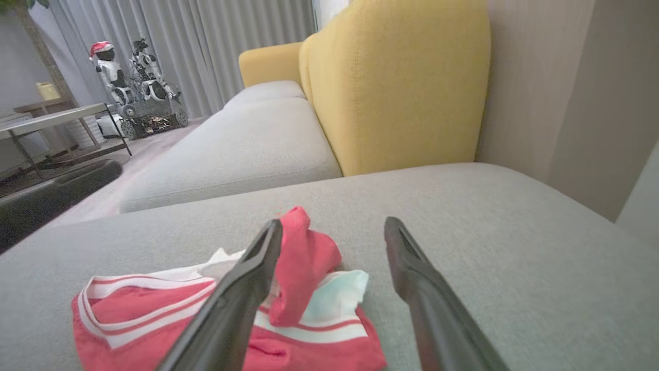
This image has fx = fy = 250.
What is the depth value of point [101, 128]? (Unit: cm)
That's 288.4 centimeters.
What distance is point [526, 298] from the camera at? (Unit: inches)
I'd estimate 8.2 inches.
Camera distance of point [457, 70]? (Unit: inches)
Depth: 19.0 inches.
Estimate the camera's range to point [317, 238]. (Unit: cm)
Approximately 21.7 centimeters.
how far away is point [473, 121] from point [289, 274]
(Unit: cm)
Roughly 56.1 centimeters.
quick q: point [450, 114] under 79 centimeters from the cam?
yes
